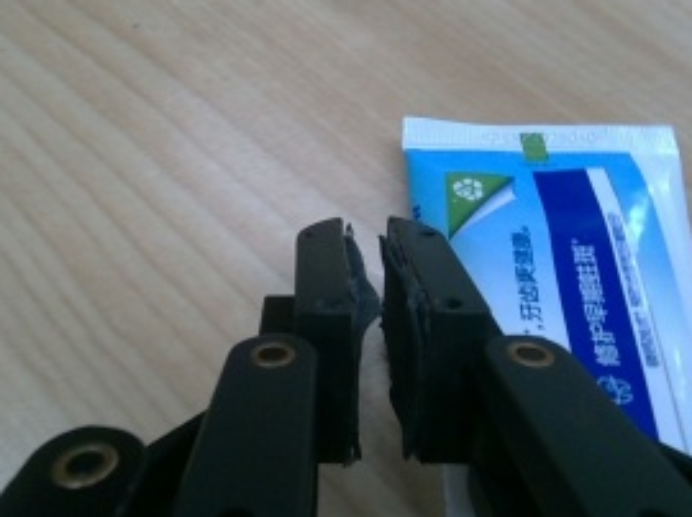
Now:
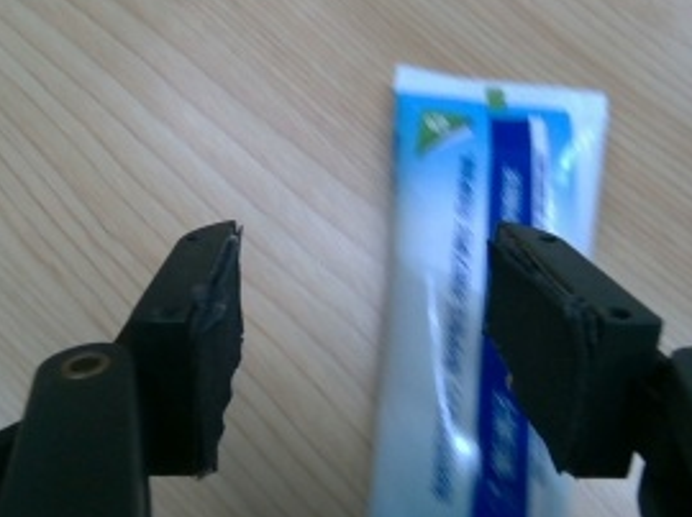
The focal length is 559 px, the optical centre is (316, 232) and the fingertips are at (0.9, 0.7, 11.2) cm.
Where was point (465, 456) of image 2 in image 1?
out of view
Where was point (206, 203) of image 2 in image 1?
[234, 287]
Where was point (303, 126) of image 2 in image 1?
[354, 187]
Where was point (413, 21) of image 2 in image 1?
[488, 53]
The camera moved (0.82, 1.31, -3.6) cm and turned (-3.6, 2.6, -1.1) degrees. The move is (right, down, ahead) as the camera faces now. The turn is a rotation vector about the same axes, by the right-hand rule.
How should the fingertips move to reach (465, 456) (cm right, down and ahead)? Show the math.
Same point in image 1: out of view, so can't triangulate
Estimated depth ≈ 13.5 cm
Right of the camera = (x − centre x) × depth / focal length = (465 − 316) × 13.5 / 559 = 3.6 cm
Down from the camera = (y − centre y) × depth / focal length = (456 − 232) × 13.5 / 559 = 5.4 cm
Offset = (right, down, depth) − fingertips = (3.6, 5.4, 13.5) − (0.9, 0.7, 11.2) = (2.7, 4.7, 2.3) cm
Between the fingers? no
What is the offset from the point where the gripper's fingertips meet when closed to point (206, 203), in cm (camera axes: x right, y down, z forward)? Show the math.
Same point in image 1: (234, 287)
Lens distortion: small
With the camera's turn undone = (234, 287) rotated by (3.6, -2.6, 1.1) degrees = (208, 250)
Shift in y = 250 − 203 = 47 px
Pixels from centre = 250 − 232 = 18 px
Depth = (focal length × move down − pixels from centre × move ahead) / shift = (559 × 1.31 − 18 × (-3.6)) / 47 = (732.29 − (-64.8)) / 47 = 797.09 / 47 = 17.0 cm
Right of the camera = (x − centre x) × depth / focal length = (206 − 316) × 17.0 / 559 = -3.3 cm
Down from the camera = (y − centre y) × depth / focal length = (203 − 232) × 17.0 / 559 = -0.9 cm
Offset = (right, down, depth) − fingertips = (-3.3, -0.9, 17.0) − (0.9, 0.7, 11.2) = (-4.2, -1.6, 5.8) cm
Between the fingers? no
